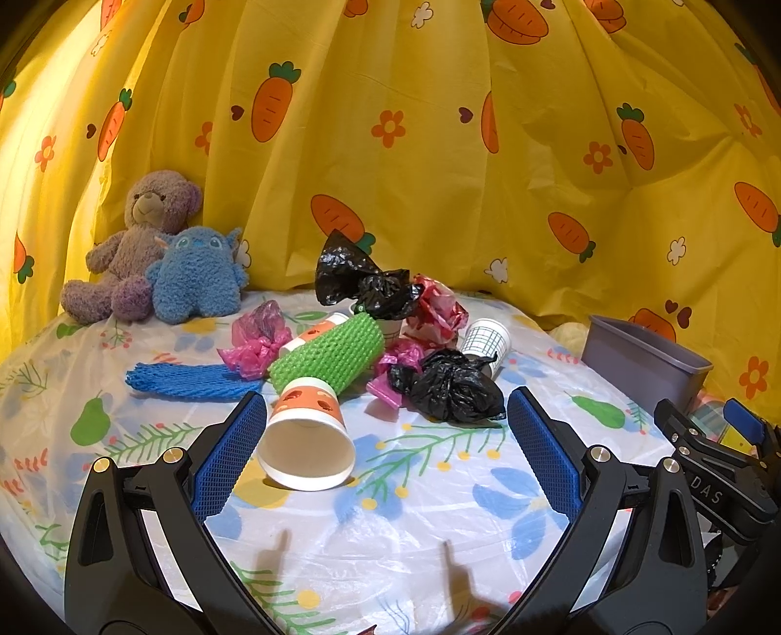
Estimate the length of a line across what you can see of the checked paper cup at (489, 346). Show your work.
Actual size: about 6.0 cm
Edge pixels: (465, 331), (505, 356)
Apparent size = sqrt((505 - 465)^2 + (356 - 331)^2) = 47 px
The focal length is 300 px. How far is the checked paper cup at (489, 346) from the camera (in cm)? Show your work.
Distance = focal length * actual size / apparent size = 300 * 6.0 / 47 = 38.3 cm
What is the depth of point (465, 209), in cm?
52.8
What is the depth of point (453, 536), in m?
0.161
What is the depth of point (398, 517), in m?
0.176
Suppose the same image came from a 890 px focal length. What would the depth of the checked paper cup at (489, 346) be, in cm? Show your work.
Distance = focal length * actual size / apparent size = 890 * 6.0 / 47 = 113.6 cm
